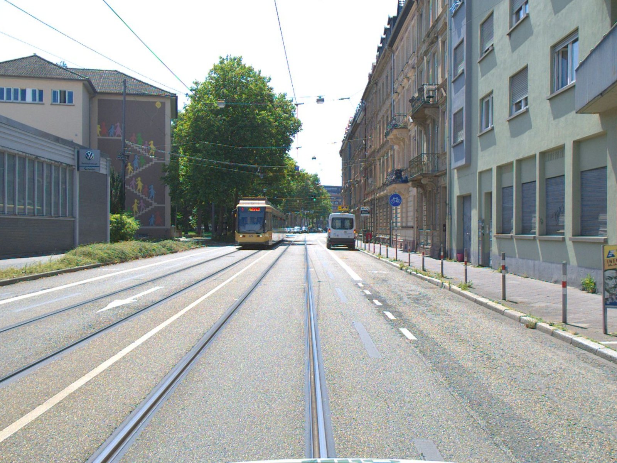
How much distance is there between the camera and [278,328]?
963cm

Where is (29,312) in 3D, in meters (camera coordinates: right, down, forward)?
(-5.01, 1.39, 11.26)

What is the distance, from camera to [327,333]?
9281 millimetres

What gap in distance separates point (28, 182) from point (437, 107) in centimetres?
2036

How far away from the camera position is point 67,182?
35.1 m

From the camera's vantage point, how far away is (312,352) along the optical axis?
7.84 metres

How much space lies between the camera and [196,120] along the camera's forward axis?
57.0 meters

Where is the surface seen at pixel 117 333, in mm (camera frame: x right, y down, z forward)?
(-2745, 1395, 9016)

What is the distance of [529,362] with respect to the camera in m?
7.47

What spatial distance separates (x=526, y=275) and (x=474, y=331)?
10.0 meters

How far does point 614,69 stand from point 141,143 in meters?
56.4

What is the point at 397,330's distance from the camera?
9.52 metres

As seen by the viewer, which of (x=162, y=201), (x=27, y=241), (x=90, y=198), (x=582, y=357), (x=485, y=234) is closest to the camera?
(x=582, y=357)

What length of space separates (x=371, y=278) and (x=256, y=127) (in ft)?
134

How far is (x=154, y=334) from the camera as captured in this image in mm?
8819

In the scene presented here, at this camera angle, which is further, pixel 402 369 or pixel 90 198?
pixel 90 198

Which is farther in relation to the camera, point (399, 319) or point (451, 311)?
point (451, 311)

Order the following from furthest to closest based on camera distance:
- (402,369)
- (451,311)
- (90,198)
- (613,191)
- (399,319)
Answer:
(90,198)
(613,191)
(451,311)
(399,319)
(402,369)

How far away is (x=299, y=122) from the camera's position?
212 ft

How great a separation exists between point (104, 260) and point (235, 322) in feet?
53.4

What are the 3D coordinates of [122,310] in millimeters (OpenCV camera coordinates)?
(-3448, 1387, 11595)

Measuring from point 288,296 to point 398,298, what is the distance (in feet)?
8.31

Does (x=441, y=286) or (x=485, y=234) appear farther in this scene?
(x=485, y=234)
